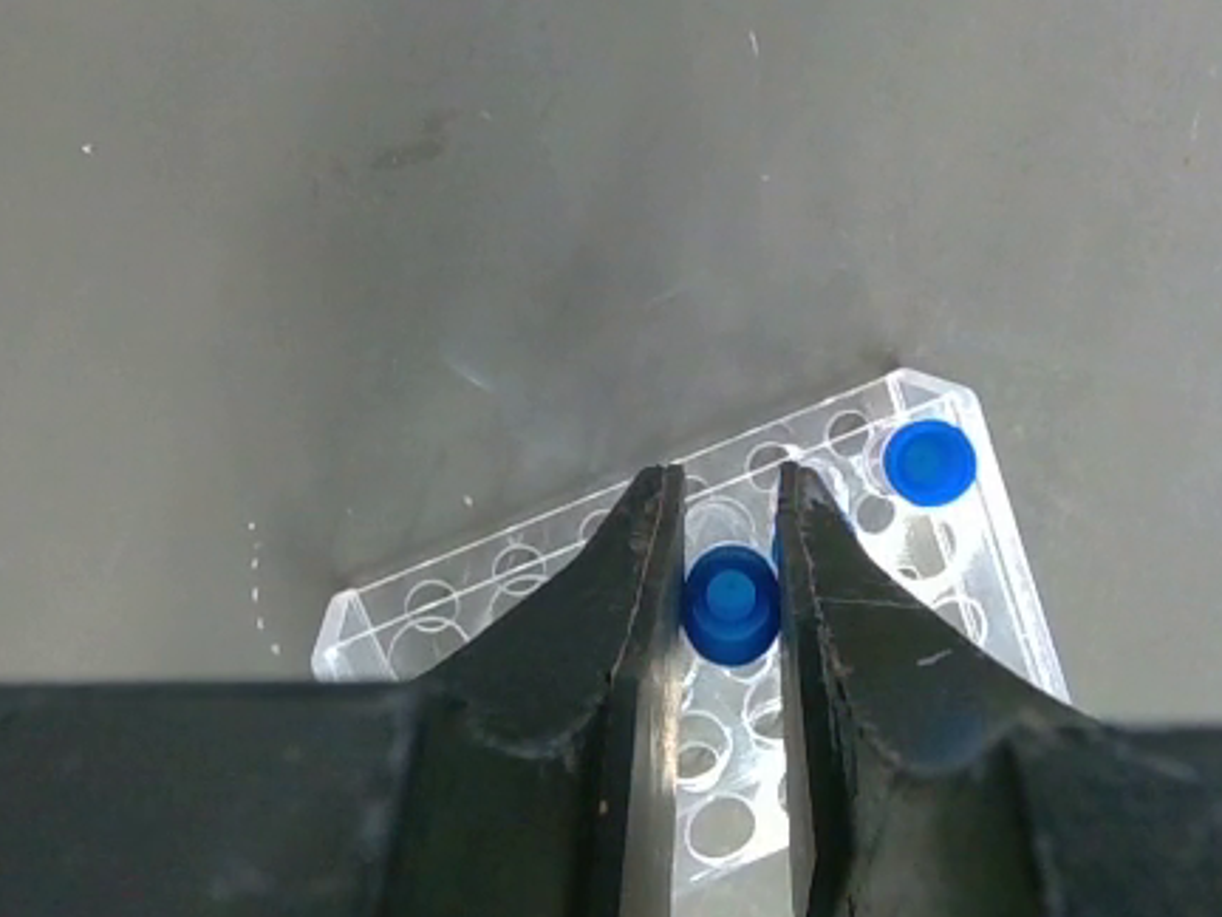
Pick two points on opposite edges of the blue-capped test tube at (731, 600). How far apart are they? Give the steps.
Actual size ≈ 1.5 cm
Opposite edges: (731, 547), (731, 666)
Apparent size = 666 − 547 = 119 px
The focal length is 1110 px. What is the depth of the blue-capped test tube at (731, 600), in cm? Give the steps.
Distance from the camera = focal length × actual size ÷ apparent size = 1110 × 1.5 ÷ 119 = 14.0 cm
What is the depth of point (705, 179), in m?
0.233
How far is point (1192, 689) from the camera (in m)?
0.276
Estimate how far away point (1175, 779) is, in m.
0.032
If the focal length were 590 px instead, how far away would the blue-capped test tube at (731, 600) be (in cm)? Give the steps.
Distance from the camera = focal length × actual size ÷ apparent size = 590 × 1.5 ÷ 119 = 7.4 cm
